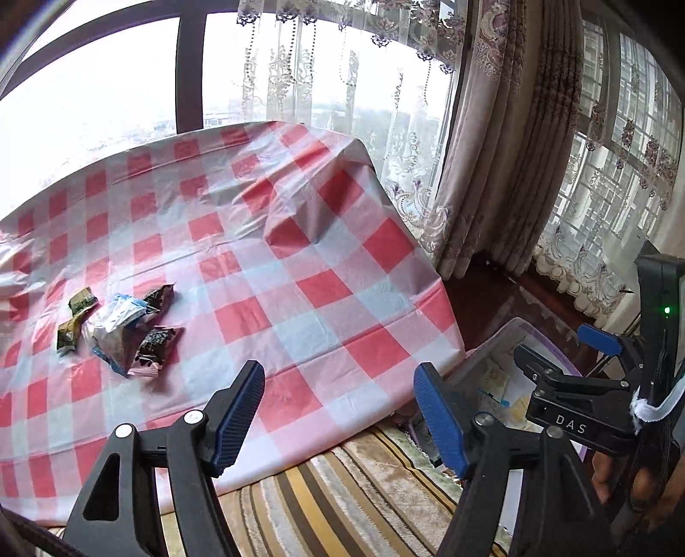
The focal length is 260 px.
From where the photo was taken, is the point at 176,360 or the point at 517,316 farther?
the point at 517,316

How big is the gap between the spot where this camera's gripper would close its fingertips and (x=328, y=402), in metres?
0.119

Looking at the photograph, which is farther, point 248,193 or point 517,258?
point 517,258

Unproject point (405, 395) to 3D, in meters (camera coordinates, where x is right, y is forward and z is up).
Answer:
(0.066, 0.241, -0.098)

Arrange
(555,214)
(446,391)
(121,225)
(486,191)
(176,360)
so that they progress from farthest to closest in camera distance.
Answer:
(555,214) → (486,191) → (121,225) → (176,360) → (446,391)

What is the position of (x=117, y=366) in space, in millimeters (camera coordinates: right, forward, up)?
(-242, 207, -77)

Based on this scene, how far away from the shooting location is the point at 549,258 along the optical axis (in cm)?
129.3

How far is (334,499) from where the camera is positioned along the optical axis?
13.6 centimetres

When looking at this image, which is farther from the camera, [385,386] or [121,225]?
[121,225]

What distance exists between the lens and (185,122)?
0.529 m

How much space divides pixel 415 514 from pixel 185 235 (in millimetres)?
479

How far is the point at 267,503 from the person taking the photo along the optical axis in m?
0.133

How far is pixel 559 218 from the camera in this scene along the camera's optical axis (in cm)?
114.7

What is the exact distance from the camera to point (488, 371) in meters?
0.410

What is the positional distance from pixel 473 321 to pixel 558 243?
0.805 meters

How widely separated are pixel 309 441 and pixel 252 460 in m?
0.052

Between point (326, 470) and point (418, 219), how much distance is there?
1.275 meters

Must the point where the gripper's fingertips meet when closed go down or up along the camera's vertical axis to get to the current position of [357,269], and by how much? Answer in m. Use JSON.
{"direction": "up", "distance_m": 0.072}

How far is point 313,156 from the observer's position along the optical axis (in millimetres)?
387

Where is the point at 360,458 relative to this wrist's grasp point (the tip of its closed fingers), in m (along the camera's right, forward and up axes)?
(0.018, 0.048, -0.092)

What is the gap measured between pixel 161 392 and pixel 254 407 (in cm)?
19.1

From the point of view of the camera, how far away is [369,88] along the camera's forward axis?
633 millimetres

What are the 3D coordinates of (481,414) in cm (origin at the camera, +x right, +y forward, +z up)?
(4.7, 7.0, -3.8)

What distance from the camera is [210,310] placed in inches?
11.69

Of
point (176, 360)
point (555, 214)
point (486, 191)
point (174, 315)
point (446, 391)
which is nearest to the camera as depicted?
point (446, 391)

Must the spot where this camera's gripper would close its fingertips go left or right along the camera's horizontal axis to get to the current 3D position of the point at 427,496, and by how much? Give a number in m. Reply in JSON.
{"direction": "right", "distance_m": 0.064}

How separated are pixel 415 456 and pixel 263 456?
130mm
